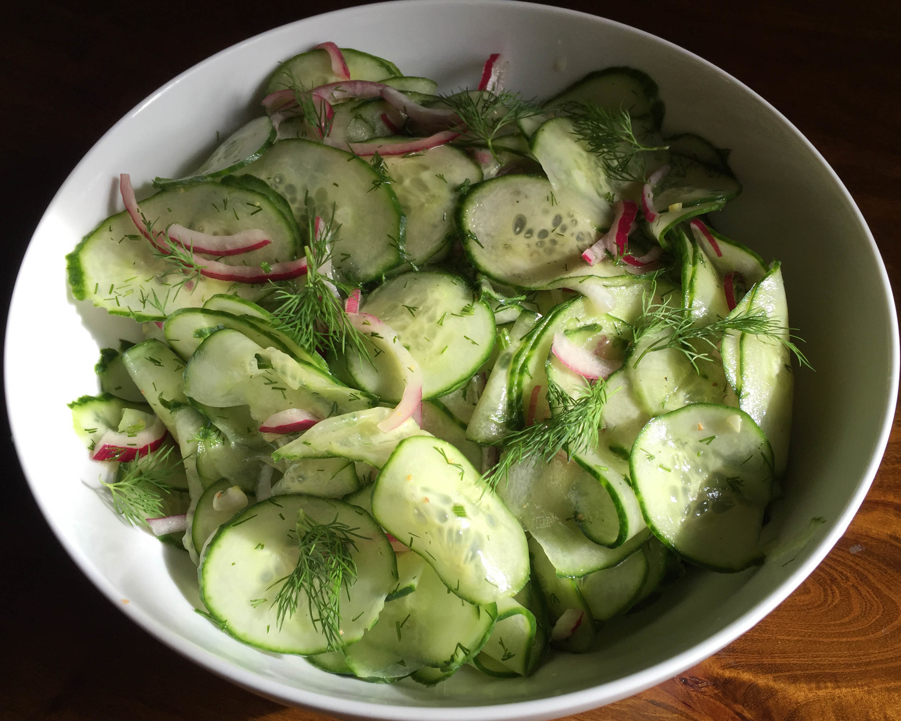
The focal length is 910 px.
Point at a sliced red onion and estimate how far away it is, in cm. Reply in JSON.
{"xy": [204, 263], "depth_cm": 25.4}
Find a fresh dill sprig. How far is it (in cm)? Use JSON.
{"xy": [697, 336], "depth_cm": 23.9}
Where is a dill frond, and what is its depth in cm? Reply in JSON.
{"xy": [318, 299], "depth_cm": 24.2}
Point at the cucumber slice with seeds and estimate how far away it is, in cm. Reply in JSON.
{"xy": [276, 558], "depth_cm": 22.6}
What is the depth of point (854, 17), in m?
0.333
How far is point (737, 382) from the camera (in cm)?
23.6
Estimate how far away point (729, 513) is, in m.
0.234
